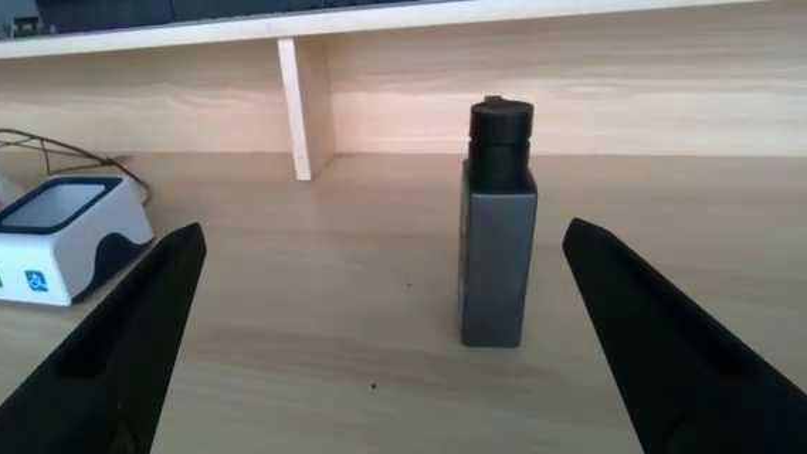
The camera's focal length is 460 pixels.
The white scanner box and the bottle differ in depth, and the closer of them is the bottle.
Physically, the bottle is about 142 millimetres in length.
The physical width of the bottle comes out to 37 millimetres.
